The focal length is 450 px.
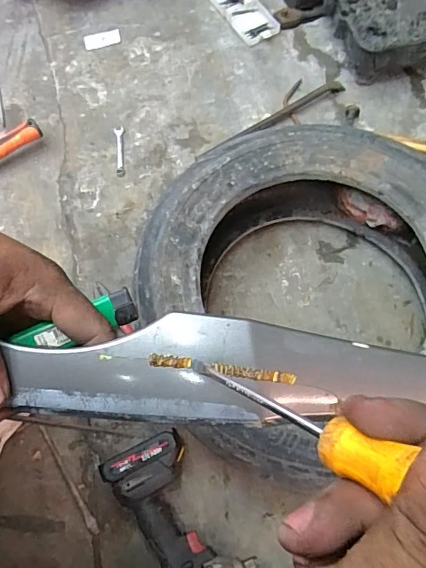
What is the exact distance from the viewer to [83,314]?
0.887ft

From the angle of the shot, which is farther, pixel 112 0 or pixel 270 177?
pixel 112 0

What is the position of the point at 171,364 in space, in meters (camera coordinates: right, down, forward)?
(-0.024, 0.046, 0.258)

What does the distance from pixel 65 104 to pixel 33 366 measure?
869 mm

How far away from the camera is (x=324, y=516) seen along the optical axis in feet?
0.502

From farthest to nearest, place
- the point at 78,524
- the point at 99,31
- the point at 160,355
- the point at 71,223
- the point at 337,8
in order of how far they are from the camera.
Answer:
the point at 99,31 > the point at 337,8 > the point at 71,223 > the point at 78,524 > the point at 160,355

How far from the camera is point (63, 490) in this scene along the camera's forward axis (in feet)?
2.210

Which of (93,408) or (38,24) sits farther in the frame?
(38,24)

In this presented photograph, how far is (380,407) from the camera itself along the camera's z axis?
0.155 metres

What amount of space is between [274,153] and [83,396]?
54.6cm

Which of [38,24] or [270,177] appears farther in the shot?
[38,24]

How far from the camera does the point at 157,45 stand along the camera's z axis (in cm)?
104.5

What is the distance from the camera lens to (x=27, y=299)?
262 mm

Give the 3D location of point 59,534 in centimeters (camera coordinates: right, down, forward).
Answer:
(-22.0, 35.8, 64.8)

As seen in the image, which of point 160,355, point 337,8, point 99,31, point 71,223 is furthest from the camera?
point 99,31

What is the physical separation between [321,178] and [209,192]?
18.3 cm

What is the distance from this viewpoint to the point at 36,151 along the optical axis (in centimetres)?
92.2

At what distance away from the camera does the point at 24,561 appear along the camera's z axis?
0.634m

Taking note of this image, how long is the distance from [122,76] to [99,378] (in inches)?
36.12

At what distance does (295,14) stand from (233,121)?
0.347 metres

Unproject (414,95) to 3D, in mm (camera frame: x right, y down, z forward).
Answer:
(434, -408, 975)

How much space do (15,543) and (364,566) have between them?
68.4cm

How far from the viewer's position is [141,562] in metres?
0.628
